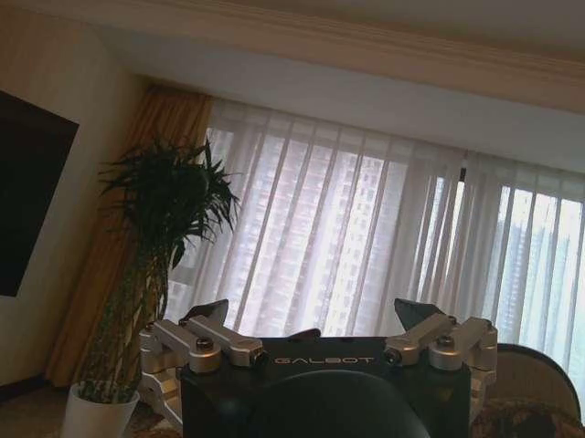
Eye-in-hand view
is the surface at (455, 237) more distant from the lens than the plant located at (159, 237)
yep

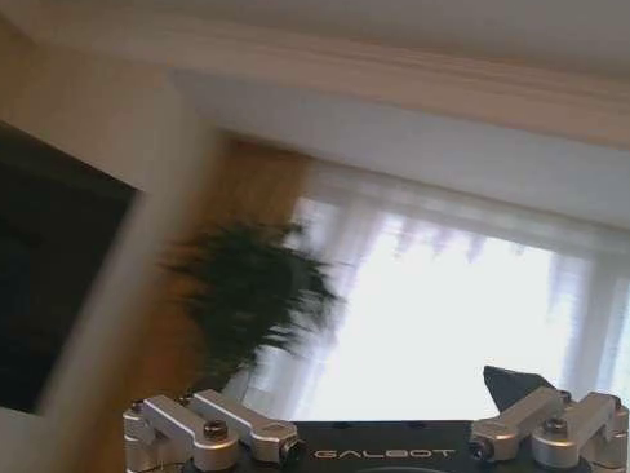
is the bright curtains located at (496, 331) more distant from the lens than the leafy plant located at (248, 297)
yep

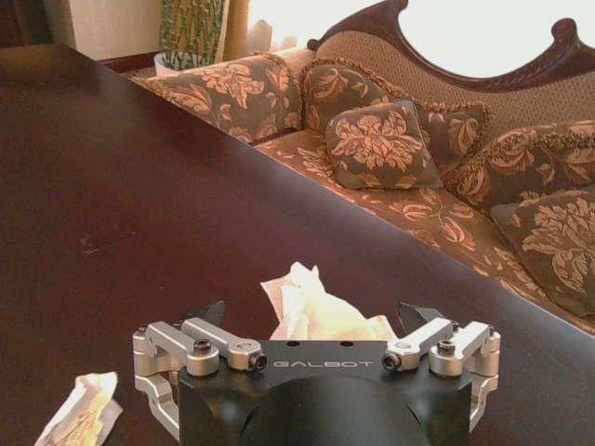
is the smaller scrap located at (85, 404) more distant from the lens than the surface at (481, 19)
nope

